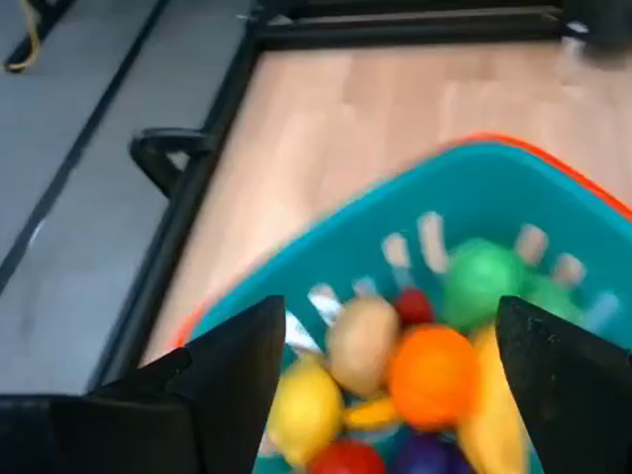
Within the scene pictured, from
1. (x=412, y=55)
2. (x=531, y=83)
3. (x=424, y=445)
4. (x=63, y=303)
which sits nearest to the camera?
(x=424, y=445)

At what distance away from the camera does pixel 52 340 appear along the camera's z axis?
1.398m

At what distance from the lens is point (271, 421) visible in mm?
233

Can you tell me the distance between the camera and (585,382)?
66 millimetres

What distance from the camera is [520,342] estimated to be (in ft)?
0.287

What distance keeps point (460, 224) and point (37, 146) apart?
2.110 metres

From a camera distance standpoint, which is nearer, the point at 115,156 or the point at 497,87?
the point at 497,87

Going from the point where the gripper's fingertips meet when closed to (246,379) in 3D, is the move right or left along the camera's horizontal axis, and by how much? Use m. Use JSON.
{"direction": "left", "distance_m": 0.033}

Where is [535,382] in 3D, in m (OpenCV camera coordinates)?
(0.044, 0.030, 0.082)

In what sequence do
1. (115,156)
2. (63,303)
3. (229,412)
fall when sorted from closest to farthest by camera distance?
1. (229,412)
2. (63,303)
3. (115,156)

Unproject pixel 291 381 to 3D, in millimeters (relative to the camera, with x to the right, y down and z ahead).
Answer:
(-13, 81, 240)

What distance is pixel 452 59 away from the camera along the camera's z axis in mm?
398

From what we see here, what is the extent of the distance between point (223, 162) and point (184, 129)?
0.136 ft

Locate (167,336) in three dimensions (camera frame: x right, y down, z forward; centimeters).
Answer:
(-10.7, 7.3, 32.1)

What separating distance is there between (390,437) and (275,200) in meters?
0.202

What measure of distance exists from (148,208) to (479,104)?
4.707ft

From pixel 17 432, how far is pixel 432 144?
351 millimetres

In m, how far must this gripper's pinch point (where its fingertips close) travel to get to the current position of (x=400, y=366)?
0.129

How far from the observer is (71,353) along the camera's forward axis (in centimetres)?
135.8

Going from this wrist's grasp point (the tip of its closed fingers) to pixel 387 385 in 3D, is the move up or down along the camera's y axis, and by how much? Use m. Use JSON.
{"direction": "down", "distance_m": 0.066}

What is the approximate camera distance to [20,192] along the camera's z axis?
178.2 cm

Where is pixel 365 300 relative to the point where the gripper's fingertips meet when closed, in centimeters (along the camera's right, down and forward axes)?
(1.0, 1.8, 14.7)

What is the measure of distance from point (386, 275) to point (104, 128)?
193.1cm

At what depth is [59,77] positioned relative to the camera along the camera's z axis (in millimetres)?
2142

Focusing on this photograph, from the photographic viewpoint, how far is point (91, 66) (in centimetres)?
212.9

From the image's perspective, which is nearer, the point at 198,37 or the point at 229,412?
the point at 229,412

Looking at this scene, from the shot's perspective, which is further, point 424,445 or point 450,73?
point 450,73
